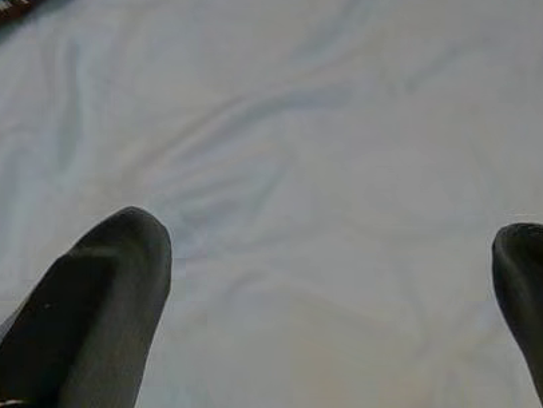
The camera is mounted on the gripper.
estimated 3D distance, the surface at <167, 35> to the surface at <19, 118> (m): 0.110
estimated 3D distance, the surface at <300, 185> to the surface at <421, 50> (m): 0.166
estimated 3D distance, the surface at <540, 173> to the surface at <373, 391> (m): 0.178
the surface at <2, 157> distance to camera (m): 0.275
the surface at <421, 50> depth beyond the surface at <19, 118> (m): 0.088
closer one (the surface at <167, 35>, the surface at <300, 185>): surface at <300, 185>
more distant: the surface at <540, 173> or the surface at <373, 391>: surface at <540, 173>
